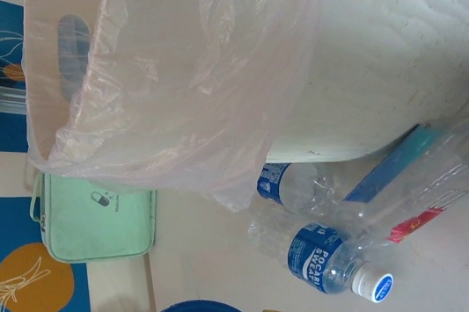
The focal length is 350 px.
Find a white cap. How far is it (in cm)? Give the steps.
Pixel: (372, 283)
Endpoints: (354, 274), (389, 291)
Size in pixels = √((389 - 354)² + (291 - 274)²) = 39 px
Physical size ≈ 3.3 cm
Depth = focal length × physical size / size in pixels = 350 × 3.3 / 39 = 29.6 cm
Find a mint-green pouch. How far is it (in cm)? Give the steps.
Pixel: (91, 223)
Endpoints: (31, 214), (154, 232)
Size in pixels = √((154 - 31)² + (232 - 214)²) = 124 px
Physical size ≈ 25.4 cm
Depth = focal length × physical size / size in pixels = 350 × 25.4 / 124 = 71.7 cm
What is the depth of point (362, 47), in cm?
17.5
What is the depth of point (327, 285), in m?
0.328
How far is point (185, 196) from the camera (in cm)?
66.3
